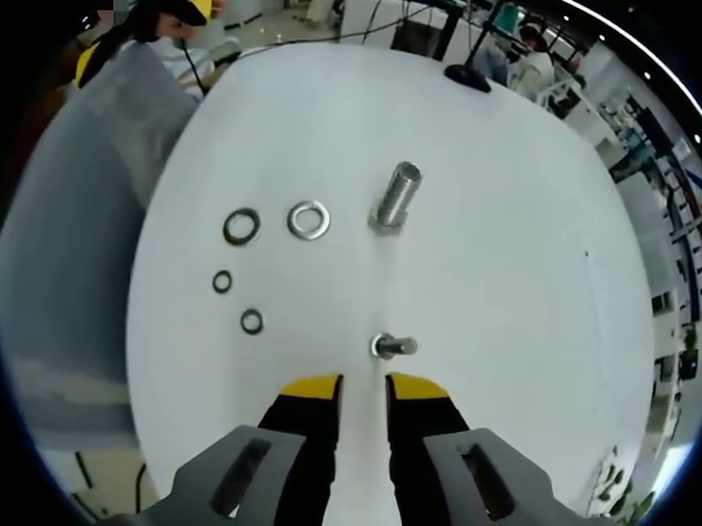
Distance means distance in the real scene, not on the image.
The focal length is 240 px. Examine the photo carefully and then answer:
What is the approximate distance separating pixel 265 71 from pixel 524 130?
0.475 m

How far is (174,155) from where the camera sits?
0.208 metres

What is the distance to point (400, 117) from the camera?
260mm

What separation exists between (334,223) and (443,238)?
0.320 feet

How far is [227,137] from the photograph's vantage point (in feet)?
0.725

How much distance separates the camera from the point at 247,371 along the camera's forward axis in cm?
15.1

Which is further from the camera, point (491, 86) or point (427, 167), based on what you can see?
point (491, 86)

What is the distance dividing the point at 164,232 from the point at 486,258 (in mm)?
309

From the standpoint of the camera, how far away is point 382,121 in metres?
0.252

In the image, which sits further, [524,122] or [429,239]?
[524,122]

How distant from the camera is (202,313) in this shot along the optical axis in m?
0.160

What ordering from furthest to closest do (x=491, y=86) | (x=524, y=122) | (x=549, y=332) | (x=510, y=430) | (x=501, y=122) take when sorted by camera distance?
(x=491, y=86) → (x=524, y=122) → (x=501, y=122) → (x=549, y=332) → (x=510, y=430)

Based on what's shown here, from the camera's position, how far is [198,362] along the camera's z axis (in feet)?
0.481

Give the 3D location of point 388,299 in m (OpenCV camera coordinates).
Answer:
(0.029, 0.028, 0.181)

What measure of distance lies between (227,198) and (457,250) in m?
0.216

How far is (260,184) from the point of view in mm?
203

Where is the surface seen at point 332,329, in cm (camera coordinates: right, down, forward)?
(-1.4, 4.8, 16.8)
